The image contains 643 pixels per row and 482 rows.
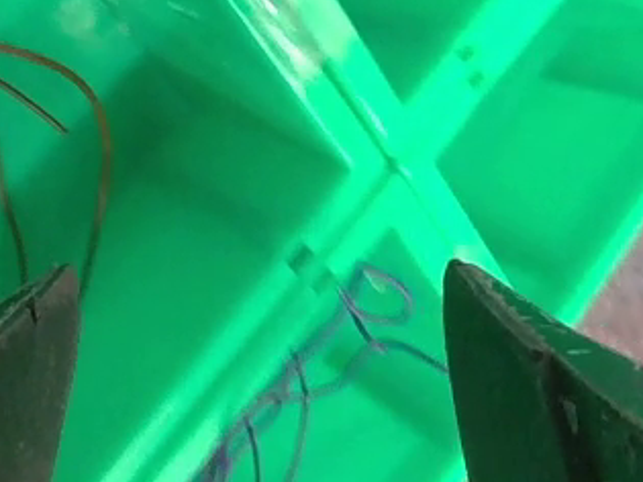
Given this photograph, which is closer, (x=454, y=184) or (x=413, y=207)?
(x=413, y=207)

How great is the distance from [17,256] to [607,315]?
35.8cm

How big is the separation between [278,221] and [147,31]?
67 millimetres

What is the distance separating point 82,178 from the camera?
0.781 ft

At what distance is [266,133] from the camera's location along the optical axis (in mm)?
223

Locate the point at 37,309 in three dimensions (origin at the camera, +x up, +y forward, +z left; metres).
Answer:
(-0.010, 0.119, 0.043)

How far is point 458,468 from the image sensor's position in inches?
11.18

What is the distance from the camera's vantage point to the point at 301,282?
0.667 feet

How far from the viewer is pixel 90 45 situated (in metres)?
0.225

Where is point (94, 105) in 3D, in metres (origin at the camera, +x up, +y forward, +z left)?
(0.039, 0.227, 0.066)

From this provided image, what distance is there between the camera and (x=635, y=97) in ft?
1.091

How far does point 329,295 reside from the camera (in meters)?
0.209

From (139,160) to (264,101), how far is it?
0.065 metres

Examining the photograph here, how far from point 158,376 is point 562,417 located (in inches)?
4.91

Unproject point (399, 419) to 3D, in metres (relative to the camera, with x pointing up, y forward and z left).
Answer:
(-0.066, 0.304, -0.028)

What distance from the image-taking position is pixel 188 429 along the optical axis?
19.3 cm

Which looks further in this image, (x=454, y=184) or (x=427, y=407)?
(x=454, y=184)

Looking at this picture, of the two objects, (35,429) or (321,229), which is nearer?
(35,429)

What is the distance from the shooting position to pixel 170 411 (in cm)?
19.1

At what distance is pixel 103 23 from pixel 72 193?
51 millimetres

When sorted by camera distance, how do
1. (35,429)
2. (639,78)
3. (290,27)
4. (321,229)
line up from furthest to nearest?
(639,78), (321,229), (290,27), (35,429)

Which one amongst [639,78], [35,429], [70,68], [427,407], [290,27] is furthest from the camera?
[639,78]

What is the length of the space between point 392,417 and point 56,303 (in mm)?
199
